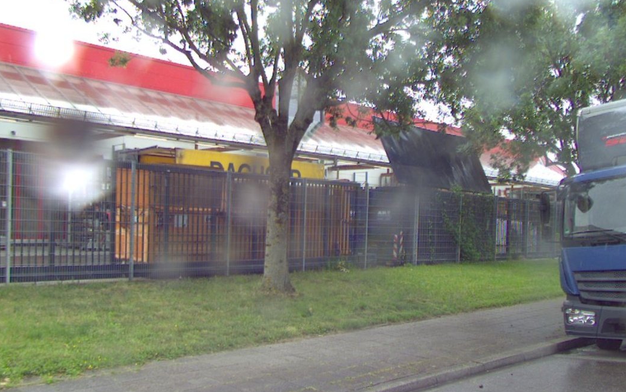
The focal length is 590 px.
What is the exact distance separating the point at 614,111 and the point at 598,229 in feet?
6.44

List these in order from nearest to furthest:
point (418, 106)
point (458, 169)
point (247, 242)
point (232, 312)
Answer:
point (232, 312) → point (418, 106) → point (247, 242) → point (458, 169)

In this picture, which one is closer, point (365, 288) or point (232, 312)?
point (232, 312)

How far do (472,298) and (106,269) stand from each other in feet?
24.4

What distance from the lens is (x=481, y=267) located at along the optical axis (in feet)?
62.6

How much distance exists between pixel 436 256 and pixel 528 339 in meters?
11.3

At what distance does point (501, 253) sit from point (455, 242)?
3.08 m

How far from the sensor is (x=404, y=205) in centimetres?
1882

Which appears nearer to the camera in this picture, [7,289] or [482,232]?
[7,289]

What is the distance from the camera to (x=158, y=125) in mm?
23237

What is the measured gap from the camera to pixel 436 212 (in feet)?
66.3

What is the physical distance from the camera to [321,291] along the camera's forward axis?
1205cm

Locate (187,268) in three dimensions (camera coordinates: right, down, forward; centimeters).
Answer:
(-285, 157, 1314)

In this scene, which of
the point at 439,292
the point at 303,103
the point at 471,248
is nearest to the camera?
the point at 303,103

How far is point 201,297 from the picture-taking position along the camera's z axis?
33.5ft

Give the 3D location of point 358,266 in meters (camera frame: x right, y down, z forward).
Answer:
(1.25, 1.93, 17.08)

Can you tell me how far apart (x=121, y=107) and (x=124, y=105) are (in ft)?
0.97

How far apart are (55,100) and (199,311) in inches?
765

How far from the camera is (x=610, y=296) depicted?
8.04 metres

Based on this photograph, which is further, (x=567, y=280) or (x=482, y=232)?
(x=482, y=232)

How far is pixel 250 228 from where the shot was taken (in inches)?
599

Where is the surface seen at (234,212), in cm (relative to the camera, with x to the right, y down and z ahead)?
(-201, 41, 1488)

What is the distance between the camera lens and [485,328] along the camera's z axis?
9.51m
